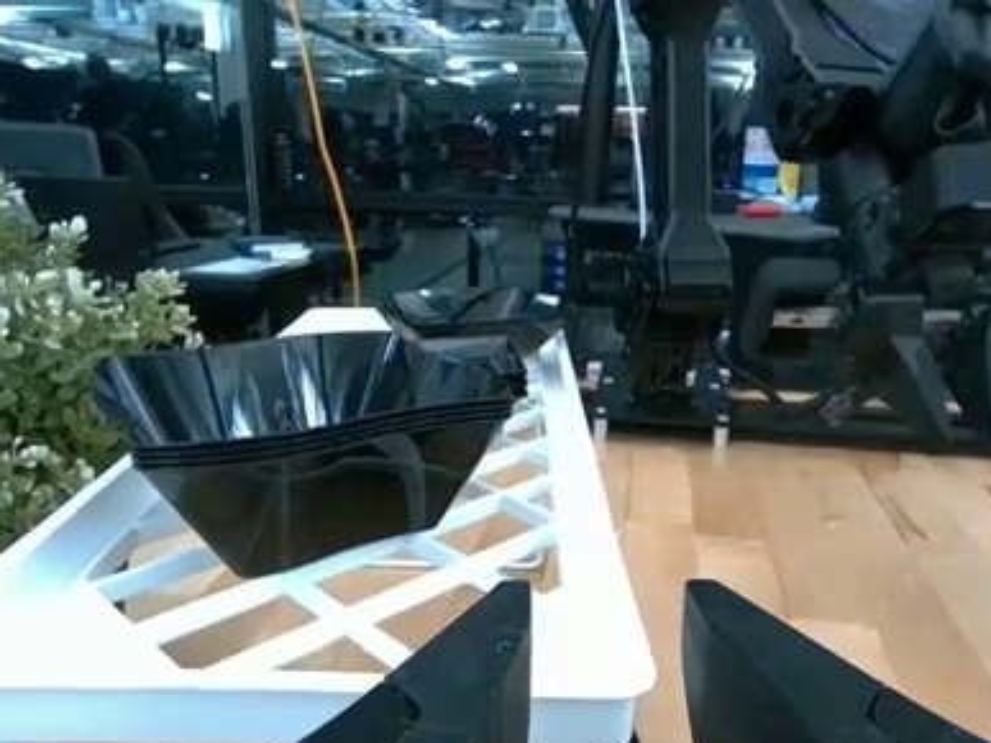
required lateral move for the rack dish @ (318, 436):
left
the rack dish @ (318, 436) approach depth from fingertips (m):
0.069
vertical TCP jog to the rack dish @ (318, 436) in wrist frame (m):
up by 0.002
